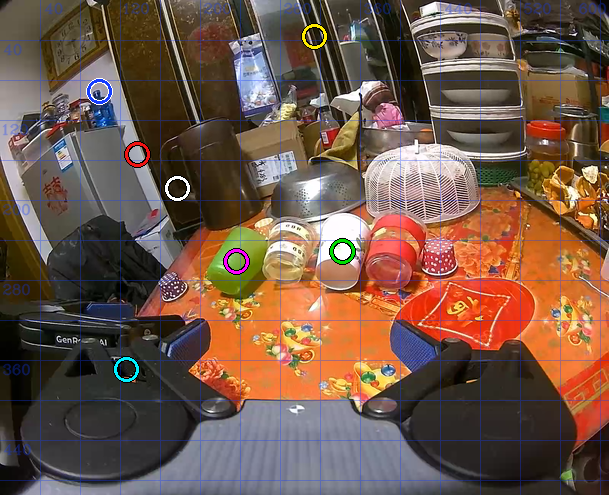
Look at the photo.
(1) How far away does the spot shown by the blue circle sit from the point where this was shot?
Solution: Approximately 49.6 inches.
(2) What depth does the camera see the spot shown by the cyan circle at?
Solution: Approximately 3.0 inches.
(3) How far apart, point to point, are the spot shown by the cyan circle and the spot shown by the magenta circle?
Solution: Approximately 11.5 inches.
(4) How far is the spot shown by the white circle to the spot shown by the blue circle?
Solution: Approximately 59.5 inches.
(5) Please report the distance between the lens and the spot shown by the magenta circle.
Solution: Approximately 14.3 inches.
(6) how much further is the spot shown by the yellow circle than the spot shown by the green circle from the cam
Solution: Approximately 23.9 inches.
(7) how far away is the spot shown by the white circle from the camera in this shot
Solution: Approximately 23.9 inches.
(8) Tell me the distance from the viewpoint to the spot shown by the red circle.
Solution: Approximately 60.3 inches.
